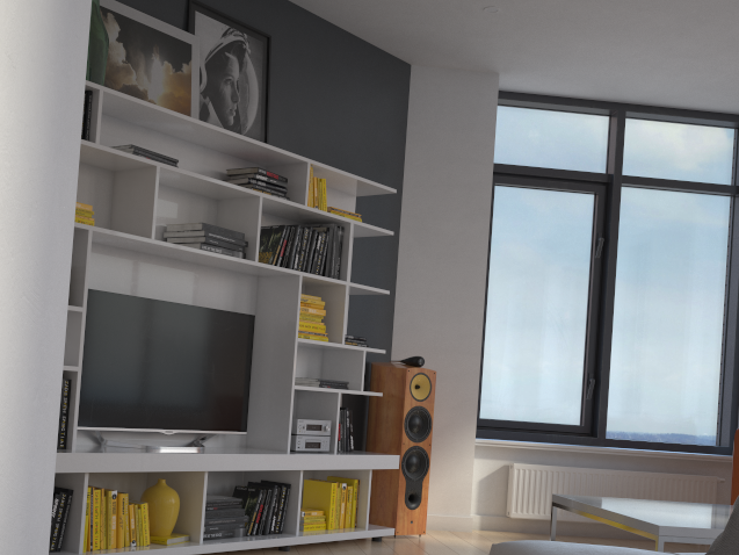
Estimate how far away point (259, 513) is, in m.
5.229
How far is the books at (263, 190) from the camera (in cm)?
536.9
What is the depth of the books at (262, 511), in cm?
532.3
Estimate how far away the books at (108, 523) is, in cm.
447.3
